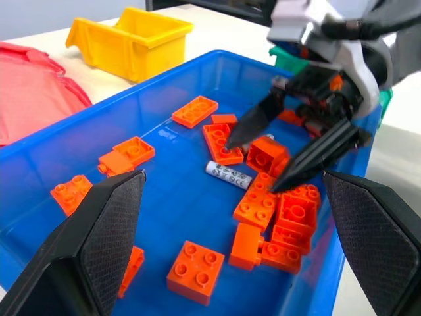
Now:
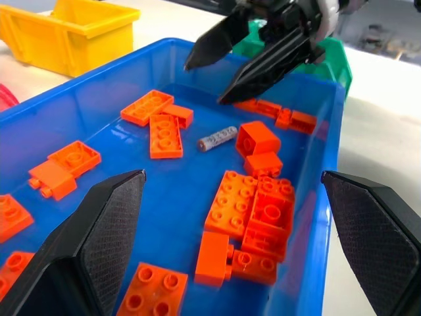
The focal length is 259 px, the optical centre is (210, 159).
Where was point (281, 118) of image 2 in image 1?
hidden
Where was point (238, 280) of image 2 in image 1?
[267, 267]
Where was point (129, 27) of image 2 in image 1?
[183, 38]
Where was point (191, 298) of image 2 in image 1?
[225, 276]
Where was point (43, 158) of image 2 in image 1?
[109, 148]
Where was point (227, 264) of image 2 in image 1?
[258, 252]
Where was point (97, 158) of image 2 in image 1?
[151, 152]
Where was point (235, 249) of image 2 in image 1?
[265, 240]
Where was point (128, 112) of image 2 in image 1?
[178, 114]
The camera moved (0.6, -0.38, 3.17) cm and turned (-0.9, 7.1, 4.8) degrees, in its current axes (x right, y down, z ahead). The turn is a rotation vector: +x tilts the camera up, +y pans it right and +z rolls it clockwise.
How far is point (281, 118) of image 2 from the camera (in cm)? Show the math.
Match in image 1: hidden, so can't triangulate
Estimated depth ≈ 30.7 cm
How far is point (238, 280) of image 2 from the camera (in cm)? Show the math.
Match in image 1: (267, 267)
Lens distortion: small
With the camera's turn undone = (267, 267) rotated by (0.9, -7.1, -4.8) degrees = (242, 256)
Parallax in y = 256 - 280 = -24 px
Pixels from centre = 256 - 159 = 97 px
Depth = (focal length · move down - pixels from centre · move ahead) / parallax = (259 · (-0.38) - 97 · 3.17) / (-24) = (-98.42 - 307.49) / (-24) = -405.91 / (-24) = 16.9 cm
